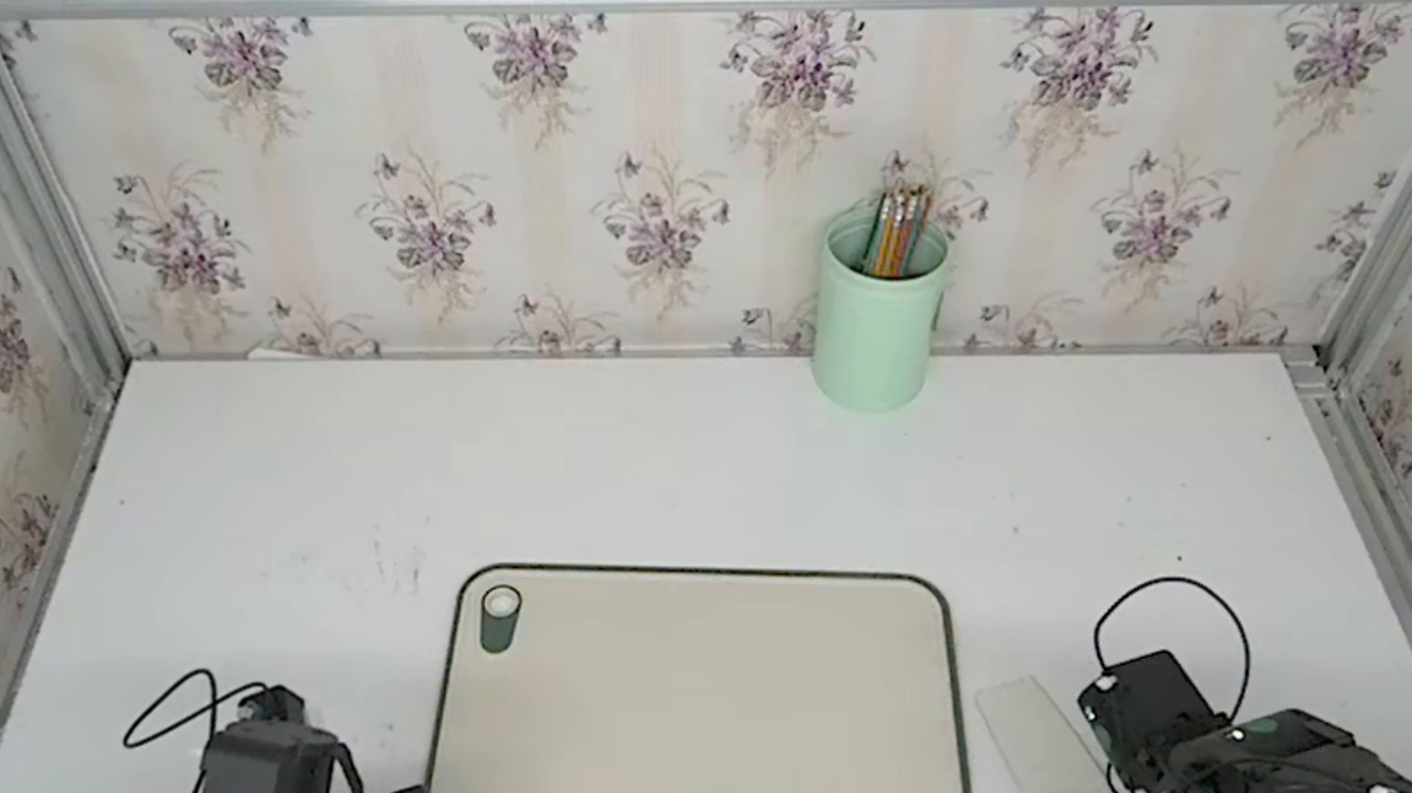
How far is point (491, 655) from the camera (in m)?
1.019
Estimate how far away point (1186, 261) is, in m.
1.206
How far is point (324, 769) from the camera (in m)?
0.663
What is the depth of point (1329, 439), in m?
1.199
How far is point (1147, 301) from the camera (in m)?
1.245
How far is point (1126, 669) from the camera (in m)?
0.748
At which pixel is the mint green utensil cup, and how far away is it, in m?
(874, 333), 1.140 m
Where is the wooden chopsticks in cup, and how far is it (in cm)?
(897, 215), 110.6 cm
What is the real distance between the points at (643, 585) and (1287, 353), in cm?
69.4
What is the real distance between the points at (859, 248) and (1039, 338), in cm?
23.4
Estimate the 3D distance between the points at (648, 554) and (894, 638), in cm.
21.7
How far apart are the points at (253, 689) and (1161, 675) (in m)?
0.533
